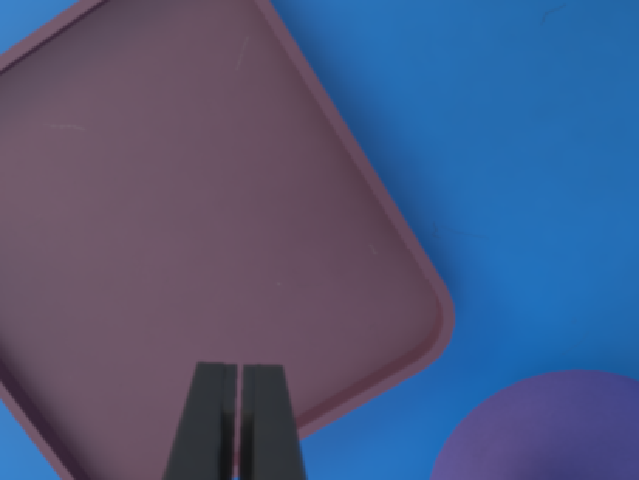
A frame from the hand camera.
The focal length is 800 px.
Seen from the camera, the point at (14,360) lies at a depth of 8 inches.
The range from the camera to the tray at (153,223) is 8 inches.
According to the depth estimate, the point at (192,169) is 8 inches from the camera.
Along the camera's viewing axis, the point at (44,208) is 8 inches out.
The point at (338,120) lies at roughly 8 inches from the camera.
